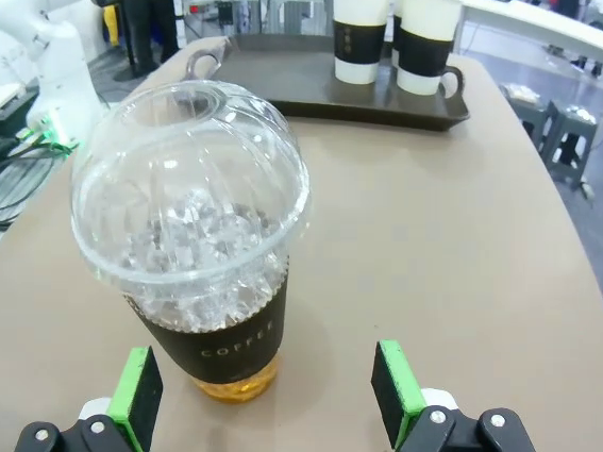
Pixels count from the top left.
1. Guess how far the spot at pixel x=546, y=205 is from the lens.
35.8 centimetres, roughly.
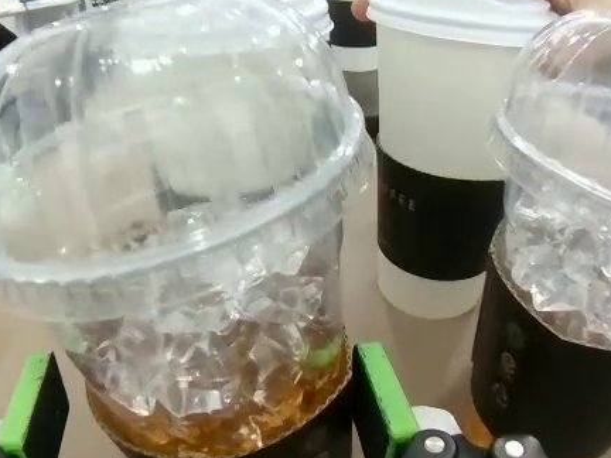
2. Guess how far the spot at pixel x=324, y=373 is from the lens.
11.0 centimetres, roughly.
